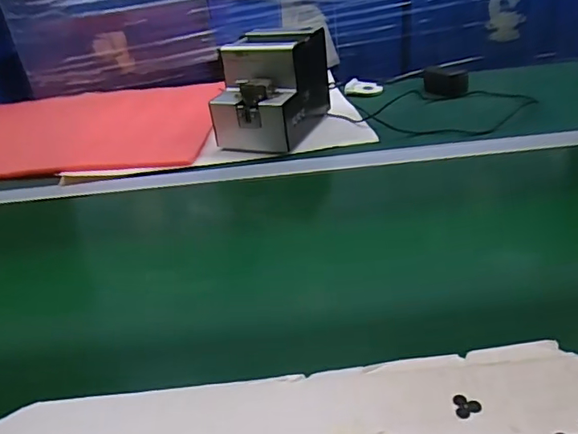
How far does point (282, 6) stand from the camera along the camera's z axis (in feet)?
3.571

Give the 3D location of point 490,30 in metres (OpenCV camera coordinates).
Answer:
(0.435, -0.402, 1.127)

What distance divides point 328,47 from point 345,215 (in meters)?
0.425

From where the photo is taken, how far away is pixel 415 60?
1.142 metres

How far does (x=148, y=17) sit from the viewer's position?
1.074 meters

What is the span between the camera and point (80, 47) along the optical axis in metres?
1.089

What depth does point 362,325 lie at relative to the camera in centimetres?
135.7

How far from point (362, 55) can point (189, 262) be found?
0.598m

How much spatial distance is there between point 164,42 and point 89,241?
442 millimetres

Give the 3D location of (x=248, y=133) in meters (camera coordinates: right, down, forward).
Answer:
(-0.061, -0.125, 0.785)

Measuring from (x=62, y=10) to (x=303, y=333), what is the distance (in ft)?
2.944

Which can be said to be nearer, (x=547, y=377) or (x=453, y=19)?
(x=547, y=377)

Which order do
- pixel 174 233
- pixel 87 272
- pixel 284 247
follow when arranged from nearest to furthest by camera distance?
1. pixel 87 272
2. pixel 174 233
3. pixel 284 247

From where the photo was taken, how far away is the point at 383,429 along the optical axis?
0.358 meters

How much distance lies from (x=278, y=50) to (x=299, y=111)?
0.304 ft

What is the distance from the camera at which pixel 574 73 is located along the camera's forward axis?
36.25 inches

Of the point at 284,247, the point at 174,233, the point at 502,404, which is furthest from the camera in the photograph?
the point at 284,247

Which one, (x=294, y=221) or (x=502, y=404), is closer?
(x=502, y=404)

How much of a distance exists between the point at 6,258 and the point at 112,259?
0.211 metres

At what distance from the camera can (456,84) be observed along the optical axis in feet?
3.103

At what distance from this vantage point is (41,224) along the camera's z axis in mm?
980

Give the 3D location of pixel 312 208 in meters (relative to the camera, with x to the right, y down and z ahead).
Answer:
(0.060, -0.021, 1.315)

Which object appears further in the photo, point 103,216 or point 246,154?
point 103,216
